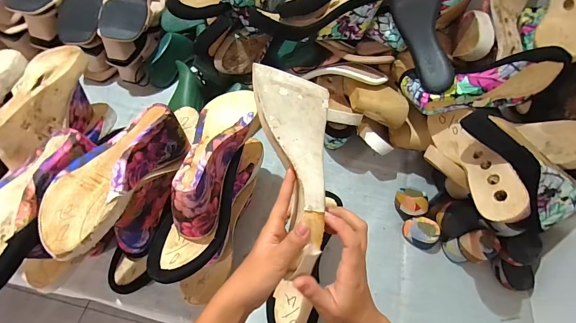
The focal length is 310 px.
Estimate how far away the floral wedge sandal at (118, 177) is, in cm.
38.8
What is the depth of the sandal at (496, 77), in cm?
50.1
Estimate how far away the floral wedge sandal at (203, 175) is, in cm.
41.8
